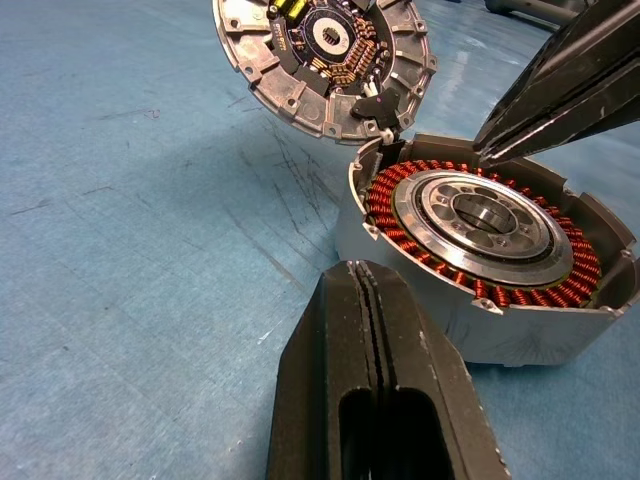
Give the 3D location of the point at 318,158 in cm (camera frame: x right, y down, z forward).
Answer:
(-0.1, -3.9, 18.1)

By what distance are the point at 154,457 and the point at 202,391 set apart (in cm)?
1.6

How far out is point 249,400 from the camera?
0.09m

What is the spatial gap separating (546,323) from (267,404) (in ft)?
0.23

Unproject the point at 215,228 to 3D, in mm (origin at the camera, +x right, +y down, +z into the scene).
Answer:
(-36, -5, 134)

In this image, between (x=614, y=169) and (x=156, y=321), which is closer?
(x=156, y=321)

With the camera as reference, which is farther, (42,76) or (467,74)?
(467,74)

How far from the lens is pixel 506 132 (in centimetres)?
10.2

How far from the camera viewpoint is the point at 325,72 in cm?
14.1

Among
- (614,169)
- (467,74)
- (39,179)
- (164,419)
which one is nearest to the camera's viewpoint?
(164,419)

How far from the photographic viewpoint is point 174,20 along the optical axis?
11.36 inches

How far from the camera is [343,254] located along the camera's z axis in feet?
0.41

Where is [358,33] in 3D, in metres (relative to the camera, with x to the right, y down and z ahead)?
(0.014, -0.080, 0.148)

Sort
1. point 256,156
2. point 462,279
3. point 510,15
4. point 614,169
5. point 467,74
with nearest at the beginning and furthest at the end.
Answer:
1. point 462,279
2. point 256,156
3. point 614,169
4. point 467,74
5. point 510,15

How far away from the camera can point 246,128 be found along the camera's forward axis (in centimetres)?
19.0

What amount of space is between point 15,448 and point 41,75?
0.18m

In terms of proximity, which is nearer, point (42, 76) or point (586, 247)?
point (586, 247)

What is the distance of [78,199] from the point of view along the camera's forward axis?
0.13 metres

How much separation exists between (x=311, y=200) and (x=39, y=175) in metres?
0.10

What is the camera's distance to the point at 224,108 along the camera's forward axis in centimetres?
20.1

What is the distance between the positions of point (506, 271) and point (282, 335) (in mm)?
66

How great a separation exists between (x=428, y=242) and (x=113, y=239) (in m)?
0.10

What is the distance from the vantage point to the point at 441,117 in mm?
253
